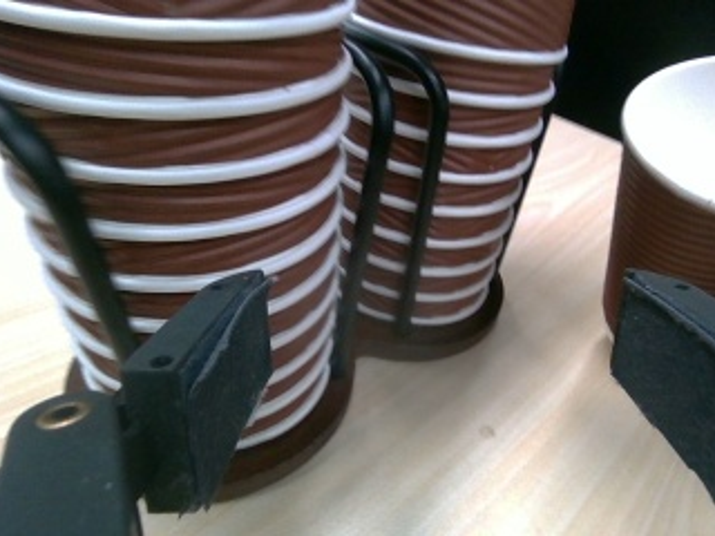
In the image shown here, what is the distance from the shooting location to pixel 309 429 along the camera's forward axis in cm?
17.3

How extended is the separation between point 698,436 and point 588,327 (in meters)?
0.185

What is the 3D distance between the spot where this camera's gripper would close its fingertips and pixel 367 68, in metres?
0.069

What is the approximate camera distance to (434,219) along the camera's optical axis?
183 mm

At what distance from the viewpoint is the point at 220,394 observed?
77 millimetres

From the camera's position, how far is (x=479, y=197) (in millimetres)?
180

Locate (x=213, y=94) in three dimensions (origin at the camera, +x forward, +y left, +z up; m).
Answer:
(0.094, 0.027, 0.033)

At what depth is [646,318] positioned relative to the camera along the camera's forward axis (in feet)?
0.278

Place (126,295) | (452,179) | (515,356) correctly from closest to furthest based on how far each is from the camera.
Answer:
(126,295)
(452,179)
(515,356)

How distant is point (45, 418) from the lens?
6.5 centimetres

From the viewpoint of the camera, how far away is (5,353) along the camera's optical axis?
0.203 m

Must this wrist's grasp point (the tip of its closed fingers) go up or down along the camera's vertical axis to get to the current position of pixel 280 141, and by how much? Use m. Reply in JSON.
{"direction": "up", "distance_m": 0.034}

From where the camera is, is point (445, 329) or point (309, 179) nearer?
point (309, 179)

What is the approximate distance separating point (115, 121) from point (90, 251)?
0.090 feet

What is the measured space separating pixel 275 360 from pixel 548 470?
0.114m

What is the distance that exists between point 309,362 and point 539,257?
185 millimetres

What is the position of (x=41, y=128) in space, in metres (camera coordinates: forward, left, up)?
(0.095, 0.059, 0.026)

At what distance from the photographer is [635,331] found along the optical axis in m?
0.089

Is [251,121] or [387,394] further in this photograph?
[387,394]

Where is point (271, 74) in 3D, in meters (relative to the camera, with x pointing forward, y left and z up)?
(0.099, 0.017, 0.039)

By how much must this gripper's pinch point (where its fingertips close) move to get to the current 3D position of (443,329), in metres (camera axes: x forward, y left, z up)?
(0.106, -0.021, -0.021)

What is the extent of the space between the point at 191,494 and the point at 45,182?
62 mm

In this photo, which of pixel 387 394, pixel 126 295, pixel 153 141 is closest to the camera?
pixel 153 141

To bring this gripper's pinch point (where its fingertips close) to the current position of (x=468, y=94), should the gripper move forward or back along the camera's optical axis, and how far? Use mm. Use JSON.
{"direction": "forward", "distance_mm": 43}

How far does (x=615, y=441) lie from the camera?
19.2 cm

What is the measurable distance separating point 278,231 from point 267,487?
96 mm

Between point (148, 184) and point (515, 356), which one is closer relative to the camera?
point (148, 184)
